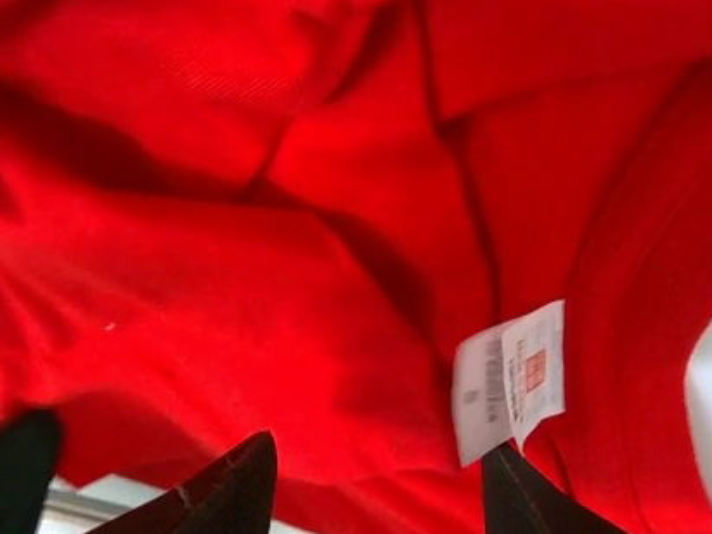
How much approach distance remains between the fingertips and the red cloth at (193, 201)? Roughly 2.6cm.
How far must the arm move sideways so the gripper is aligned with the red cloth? 3.5cm to the left.
